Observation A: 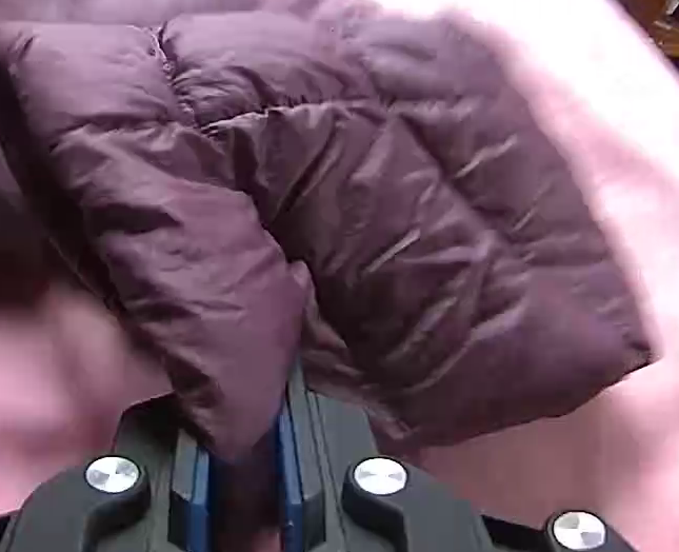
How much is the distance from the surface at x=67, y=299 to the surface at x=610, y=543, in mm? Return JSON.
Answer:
{"result_mm": 117}
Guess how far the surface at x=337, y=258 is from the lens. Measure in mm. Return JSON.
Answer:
{"result_mm": 116}
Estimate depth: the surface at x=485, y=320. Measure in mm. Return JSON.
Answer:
{"result_mm": 120}
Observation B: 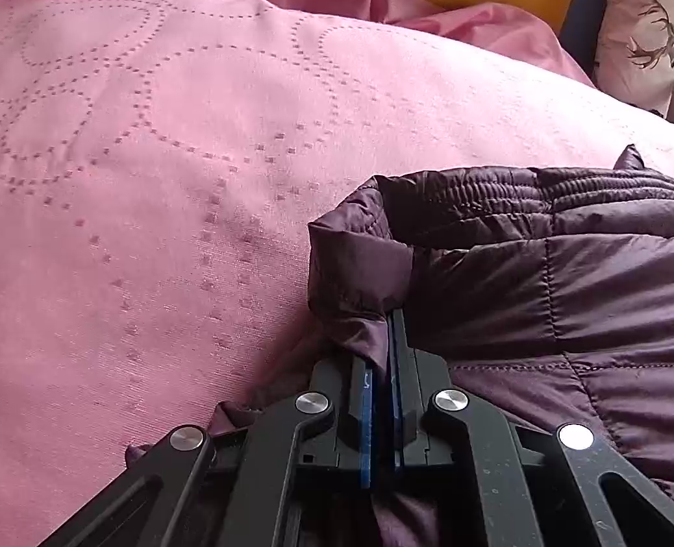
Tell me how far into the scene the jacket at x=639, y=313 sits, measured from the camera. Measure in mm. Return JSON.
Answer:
{"result_mm": 96}
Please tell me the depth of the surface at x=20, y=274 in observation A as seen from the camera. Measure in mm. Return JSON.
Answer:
{"result_mm": 135}
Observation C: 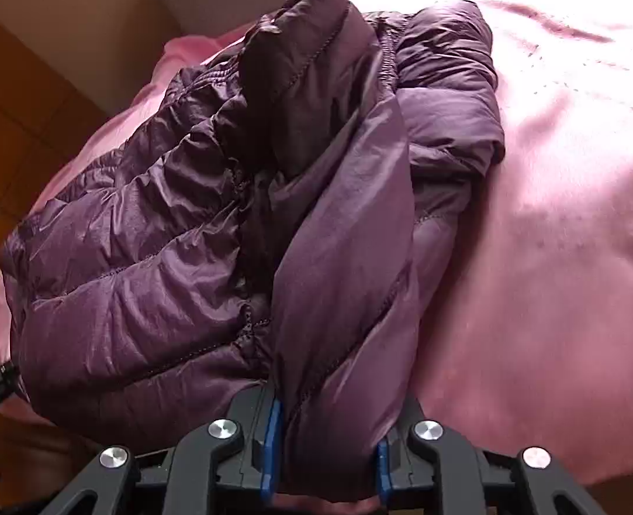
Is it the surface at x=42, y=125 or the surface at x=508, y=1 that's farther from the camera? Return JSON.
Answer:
{"result": "surface at x=42, y=125"}
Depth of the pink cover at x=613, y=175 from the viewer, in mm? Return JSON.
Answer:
{"result_mm": 119}
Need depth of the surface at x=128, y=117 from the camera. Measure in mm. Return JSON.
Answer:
{"result_mm": 650}
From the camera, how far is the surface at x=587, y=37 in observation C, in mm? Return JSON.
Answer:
{"result_mm": 170}
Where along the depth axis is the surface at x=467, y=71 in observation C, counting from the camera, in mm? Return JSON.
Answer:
{"result_mm": 135}
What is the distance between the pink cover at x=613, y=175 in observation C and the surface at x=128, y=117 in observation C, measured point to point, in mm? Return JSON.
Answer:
{"result_mm": 793}
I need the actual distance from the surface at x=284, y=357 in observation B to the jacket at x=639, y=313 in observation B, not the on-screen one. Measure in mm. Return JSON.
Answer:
{"result_mm": 108}
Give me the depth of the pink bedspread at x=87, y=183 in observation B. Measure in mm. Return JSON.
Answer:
{"result_mm": 131}
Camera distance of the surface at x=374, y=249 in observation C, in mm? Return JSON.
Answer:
{"result_mm": 90}
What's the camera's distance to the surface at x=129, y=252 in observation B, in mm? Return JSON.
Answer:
{"result_mm": 121}
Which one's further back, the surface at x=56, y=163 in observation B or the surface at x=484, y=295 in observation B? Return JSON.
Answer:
{"result": "surface at x=56, y=163 in observation B"}
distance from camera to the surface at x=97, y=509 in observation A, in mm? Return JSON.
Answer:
{"result_mm": 68}
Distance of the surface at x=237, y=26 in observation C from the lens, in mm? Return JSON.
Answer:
{"result_mm": 924}
